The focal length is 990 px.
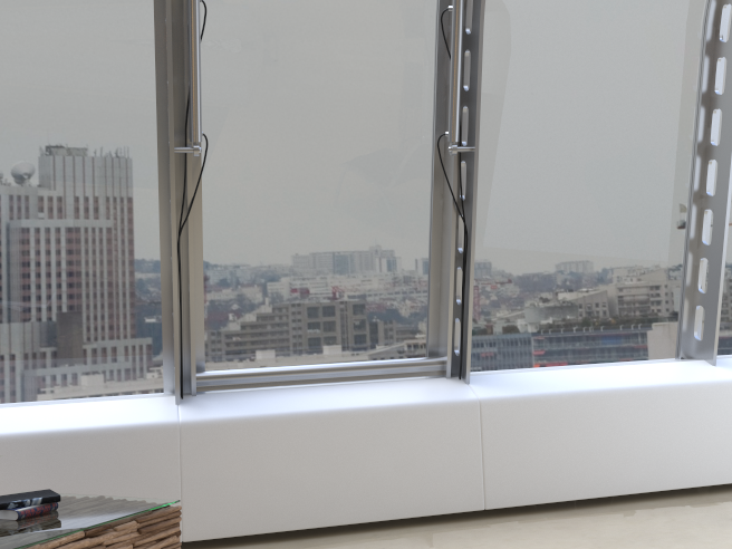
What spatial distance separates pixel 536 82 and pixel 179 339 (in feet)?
7.87

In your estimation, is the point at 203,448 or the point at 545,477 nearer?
the point at 203,448

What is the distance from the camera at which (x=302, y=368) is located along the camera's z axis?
5.39 m

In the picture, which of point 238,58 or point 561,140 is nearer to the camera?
point 238,58

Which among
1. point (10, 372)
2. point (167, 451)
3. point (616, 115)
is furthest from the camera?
point (616, 115)

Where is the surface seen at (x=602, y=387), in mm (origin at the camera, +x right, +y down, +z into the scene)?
(1302, 625, 5413)

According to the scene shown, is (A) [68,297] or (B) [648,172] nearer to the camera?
(A) [68,297]

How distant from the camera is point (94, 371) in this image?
5331 millimetres

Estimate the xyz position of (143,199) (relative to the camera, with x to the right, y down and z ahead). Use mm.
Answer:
(-1139, -389, 5163)

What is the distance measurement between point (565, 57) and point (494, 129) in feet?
1.87

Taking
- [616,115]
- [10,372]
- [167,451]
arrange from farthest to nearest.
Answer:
[616,115] > [10,372] > [167,451]

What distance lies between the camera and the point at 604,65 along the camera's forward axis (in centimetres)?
549

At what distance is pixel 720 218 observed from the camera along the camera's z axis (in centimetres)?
560

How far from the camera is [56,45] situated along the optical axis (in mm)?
4899

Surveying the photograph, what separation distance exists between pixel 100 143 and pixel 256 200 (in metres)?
0.83

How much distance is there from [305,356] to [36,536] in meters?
2.26

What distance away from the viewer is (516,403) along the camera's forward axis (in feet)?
17.3

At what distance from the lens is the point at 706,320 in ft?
19.0

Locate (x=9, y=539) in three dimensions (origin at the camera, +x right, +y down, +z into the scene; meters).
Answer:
(-1.19, 0.88, 3.45)

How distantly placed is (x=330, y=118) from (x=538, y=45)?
123 cm

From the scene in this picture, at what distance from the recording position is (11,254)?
16.7ft

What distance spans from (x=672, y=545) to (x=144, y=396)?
2.75 metres

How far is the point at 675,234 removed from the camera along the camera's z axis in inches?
230
